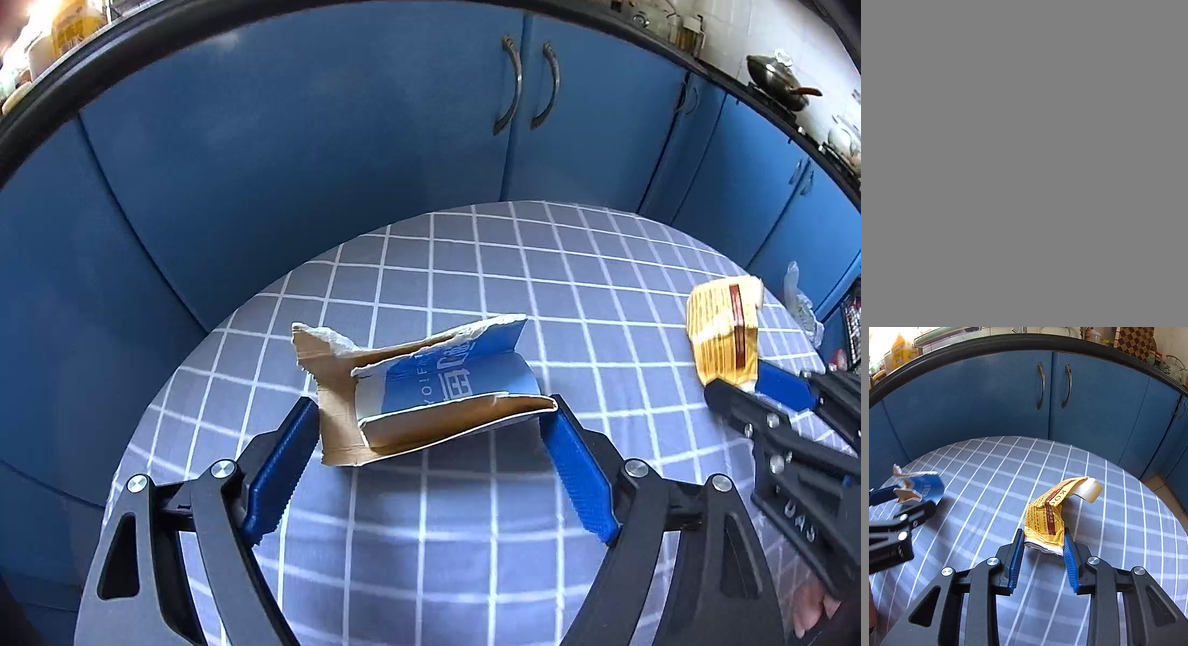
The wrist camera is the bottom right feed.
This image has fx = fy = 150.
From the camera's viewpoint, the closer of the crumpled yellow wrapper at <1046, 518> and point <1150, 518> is the crumpled yellow wrapper at <1046, 518>.
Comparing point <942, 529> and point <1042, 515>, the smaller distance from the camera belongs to point <1042, 515>.
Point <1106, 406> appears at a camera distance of 372 mm.
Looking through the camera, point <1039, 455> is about 208 mm away.
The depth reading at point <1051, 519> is 113 mm.
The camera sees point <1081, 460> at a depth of 199 mm.
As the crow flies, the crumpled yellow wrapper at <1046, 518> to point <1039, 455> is 115 mm.
